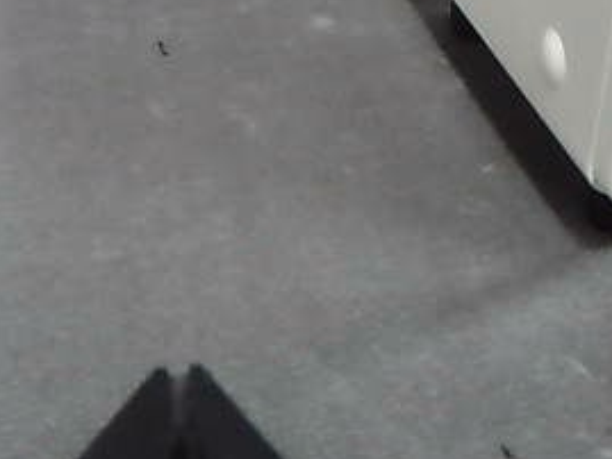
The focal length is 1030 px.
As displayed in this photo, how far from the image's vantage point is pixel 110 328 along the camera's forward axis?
1.046ft

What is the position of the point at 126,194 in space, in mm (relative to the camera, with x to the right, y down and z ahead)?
(-66, -13, 376)

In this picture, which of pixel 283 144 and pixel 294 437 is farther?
pixel 283 144

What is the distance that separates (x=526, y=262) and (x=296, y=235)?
0.244 ft

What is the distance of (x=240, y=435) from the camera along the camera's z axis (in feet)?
0.332

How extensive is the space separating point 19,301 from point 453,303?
0.137 metres

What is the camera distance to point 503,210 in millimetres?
368

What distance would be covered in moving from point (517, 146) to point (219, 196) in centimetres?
11.5

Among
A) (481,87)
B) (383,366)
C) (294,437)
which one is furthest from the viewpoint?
(481,87)

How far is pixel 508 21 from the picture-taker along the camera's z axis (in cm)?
37.4

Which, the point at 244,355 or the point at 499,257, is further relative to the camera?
the point at 499,257

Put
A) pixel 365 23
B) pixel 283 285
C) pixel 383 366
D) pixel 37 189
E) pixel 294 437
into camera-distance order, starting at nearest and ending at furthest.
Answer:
pixel 294 437, pixel 383 366, pixel 283 285, pixel 37 189, pixel 365 23

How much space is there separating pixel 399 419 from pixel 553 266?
8.4 centimetres

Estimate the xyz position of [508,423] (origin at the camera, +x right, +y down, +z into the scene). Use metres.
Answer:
(0.053, 0.051, 0.290)

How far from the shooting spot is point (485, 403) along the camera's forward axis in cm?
29.6

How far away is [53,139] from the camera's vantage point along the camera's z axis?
1.340ft

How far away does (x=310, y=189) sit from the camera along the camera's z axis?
37.8 cm

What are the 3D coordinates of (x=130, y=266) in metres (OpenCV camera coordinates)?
(-0.058, 0.013, 0.343)

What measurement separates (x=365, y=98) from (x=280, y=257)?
0.368 ft

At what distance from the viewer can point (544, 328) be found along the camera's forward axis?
0.320 metres

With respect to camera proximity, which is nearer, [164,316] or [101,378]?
[101,378]

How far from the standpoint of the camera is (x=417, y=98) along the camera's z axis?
43.1cm
